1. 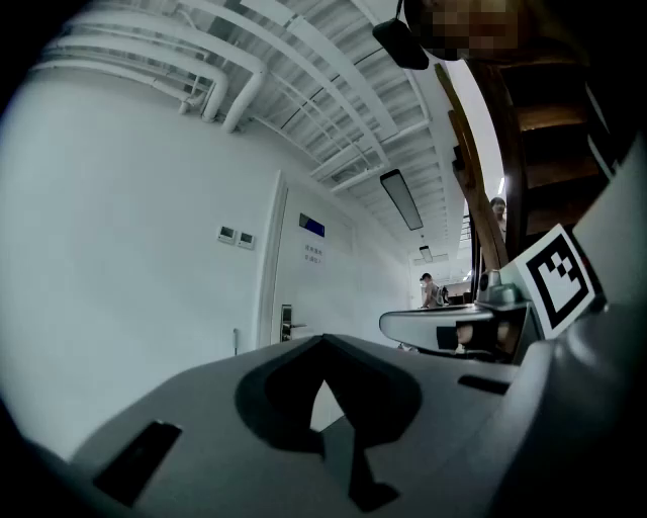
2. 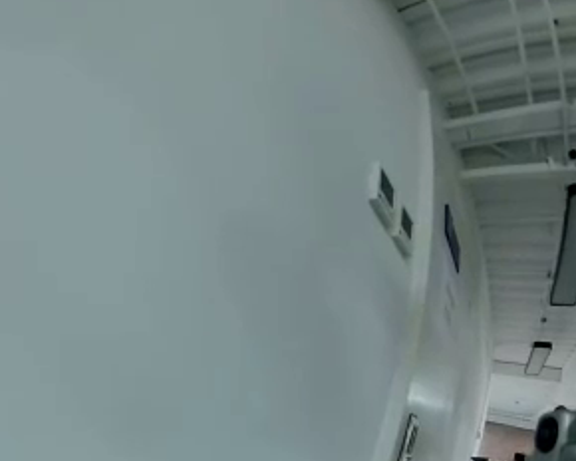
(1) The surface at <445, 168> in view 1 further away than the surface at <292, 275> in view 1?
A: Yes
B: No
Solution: A: Yes
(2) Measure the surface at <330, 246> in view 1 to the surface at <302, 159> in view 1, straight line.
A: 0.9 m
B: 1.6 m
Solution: A: 0.9 m
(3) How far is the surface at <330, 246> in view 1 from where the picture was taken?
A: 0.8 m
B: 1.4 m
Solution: B: 1.4 m
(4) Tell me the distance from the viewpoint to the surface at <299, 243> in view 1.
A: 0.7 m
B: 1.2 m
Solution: B: 1.2 m
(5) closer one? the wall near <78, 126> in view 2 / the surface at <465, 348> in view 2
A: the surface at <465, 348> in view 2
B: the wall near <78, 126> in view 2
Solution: B: the wall near <78, 126> in view 2
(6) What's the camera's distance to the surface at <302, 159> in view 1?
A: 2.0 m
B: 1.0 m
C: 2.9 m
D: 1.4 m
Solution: D: 1.4 m
